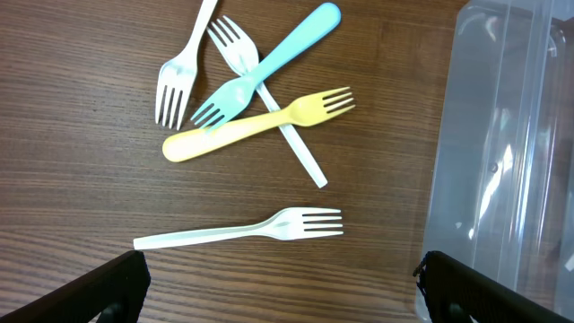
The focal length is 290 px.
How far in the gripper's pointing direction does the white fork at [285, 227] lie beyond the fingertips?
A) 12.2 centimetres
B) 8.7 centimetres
A) 12.2 centimetres
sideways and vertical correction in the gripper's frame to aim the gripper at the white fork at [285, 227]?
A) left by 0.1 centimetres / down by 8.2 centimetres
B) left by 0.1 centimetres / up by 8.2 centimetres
A) left by 0.1 centimetres / down by 8.2 centimetres
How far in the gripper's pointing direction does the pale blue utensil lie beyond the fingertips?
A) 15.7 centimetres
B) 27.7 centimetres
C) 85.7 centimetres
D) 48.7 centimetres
A) 15.7 centimetres
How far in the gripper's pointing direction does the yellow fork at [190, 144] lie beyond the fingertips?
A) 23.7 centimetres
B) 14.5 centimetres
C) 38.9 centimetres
B) 14.5 centimetres
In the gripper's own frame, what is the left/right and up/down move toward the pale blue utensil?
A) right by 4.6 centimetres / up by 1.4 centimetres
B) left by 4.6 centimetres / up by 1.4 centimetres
B) left by 4.6 centimetres / up by 1.4 centimetres
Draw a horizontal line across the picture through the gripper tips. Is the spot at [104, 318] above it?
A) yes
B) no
B) no
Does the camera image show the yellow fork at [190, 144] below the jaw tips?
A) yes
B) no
B) no
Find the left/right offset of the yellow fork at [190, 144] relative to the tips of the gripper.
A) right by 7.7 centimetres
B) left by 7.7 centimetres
B) left by 7.7 centimetres
